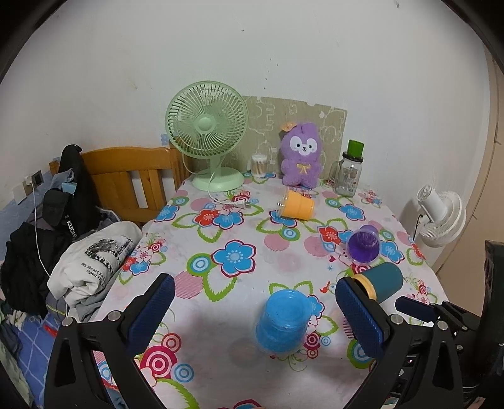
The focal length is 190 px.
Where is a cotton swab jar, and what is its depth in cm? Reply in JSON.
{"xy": [259, 164], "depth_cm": 65.4}
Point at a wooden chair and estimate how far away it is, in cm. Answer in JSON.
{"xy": [126, 179], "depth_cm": 71.1}
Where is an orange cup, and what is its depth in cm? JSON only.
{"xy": [298, 206], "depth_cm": 44.1}
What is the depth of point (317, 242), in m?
0.408
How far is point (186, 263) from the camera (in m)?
0.345
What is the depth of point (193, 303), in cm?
27.6
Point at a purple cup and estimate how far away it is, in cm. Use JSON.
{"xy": [364, 244], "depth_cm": 39.8}
